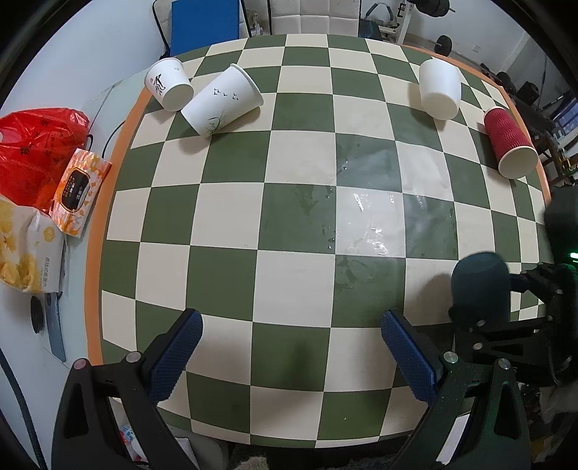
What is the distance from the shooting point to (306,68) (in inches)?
10.84

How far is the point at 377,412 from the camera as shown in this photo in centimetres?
19.3

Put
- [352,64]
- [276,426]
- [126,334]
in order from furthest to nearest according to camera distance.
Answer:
[352,64], [126,334], [276,426]

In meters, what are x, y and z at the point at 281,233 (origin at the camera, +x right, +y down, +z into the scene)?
(-0.010, -0.013, 0.234)

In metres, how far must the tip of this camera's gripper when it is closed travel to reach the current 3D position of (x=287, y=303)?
0.094

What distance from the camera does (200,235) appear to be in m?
0.238

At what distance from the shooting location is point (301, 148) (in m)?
0.249

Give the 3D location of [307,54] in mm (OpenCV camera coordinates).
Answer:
(31, -337, 283)

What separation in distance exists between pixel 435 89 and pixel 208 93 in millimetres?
298

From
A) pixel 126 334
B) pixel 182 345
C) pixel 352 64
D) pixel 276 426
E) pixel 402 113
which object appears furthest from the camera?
pixel 352 64

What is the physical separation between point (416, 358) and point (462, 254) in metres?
0.222

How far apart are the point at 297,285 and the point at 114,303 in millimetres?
257

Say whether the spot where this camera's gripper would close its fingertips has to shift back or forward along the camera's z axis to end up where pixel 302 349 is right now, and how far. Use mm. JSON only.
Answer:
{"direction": "forward", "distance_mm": 82}

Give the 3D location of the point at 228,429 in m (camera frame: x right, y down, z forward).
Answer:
(-0.078, 0.229, 0.198)

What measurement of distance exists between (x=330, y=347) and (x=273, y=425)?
0.402 ft

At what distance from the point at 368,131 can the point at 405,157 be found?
0.191 feet

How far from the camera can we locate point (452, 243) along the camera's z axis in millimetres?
220

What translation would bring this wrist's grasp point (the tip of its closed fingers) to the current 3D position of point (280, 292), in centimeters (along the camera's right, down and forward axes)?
(-1.0, 1.3, 9.3)

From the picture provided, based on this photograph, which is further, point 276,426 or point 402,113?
point 402,113

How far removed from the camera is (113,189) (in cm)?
26.0

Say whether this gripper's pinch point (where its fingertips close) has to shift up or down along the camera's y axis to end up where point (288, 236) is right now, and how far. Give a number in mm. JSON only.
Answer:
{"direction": "up", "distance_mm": 45}

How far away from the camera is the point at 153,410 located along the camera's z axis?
0.140 ft

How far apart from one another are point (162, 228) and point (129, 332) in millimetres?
150

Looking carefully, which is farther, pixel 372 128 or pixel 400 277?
pixel 372 128

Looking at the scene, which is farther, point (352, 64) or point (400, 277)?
point (352, 64)

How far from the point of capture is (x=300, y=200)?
23.8 centimetres

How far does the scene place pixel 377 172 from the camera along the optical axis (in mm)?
239
